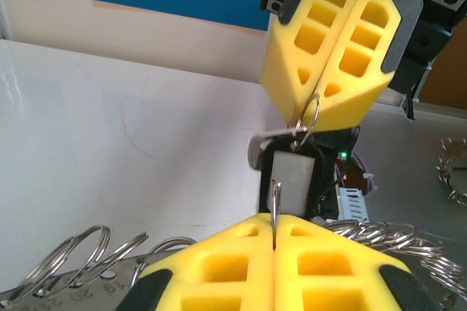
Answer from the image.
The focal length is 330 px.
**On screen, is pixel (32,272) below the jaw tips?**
yes

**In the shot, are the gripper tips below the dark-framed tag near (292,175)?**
yes

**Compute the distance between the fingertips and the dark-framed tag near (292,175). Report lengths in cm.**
2.6

